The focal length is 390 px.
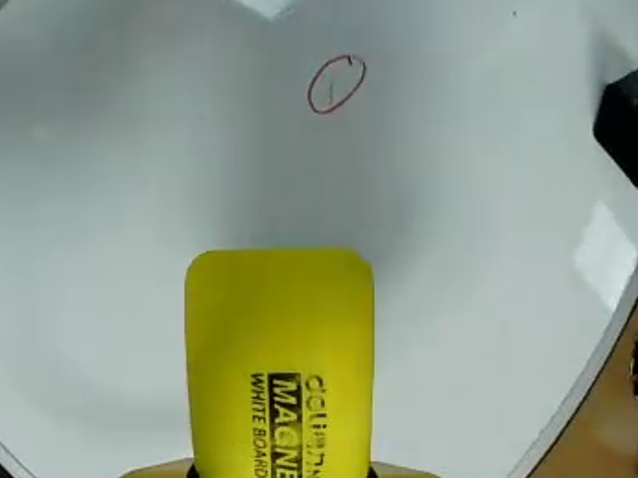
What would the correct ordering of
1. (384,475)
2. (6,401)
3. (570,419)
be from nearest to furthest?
(384,475)
(6,401)
(570,419)

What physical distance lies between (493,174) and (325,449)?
0.679ft

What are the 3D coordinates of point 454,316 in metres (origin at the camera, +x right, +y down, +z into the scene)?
(0.082, 0.044, 0.219)

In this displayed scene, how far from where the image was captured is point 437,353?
216 millimetres

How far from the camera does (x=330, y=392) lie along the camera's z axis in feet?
0.284

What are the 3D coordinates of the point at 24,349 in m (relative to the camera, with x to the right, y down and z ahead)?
(-0.190, 0.065, 0.191)

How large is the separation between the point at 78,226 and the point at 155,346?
0.089m

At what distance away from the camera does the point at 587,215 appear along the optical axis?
0.237 meters

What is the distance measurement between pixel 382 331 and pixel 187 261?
0.384 feet

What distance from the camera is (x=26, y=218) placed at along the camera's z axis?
0.201 metres

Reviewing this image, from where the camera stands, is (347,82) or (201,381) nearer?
(201,381)

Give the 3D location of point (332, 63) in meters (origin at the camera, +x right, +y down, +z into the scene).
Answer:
(0.011, -0.111, 0.229)

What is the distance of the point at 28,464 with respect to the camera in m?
0.181

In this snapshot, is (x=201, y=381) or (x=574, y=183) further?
(x=574, y=183)

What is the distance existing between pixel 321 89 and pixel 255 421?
0.197m

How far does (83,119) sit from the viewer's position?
0.693ft

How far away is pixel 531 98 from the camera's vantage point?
9.52 inches

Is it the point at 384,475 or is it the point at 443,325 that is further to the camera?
the point at 443,325

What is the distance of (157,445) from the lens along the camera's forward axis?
0.636 feet

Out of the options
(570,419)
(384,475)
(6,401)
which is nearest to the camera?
(384,475)

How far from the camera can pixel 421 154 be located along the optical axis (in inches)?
8.96

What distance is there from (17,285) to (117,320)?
0.080 metres

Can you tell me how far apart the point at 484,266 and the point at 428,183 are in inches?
2.38
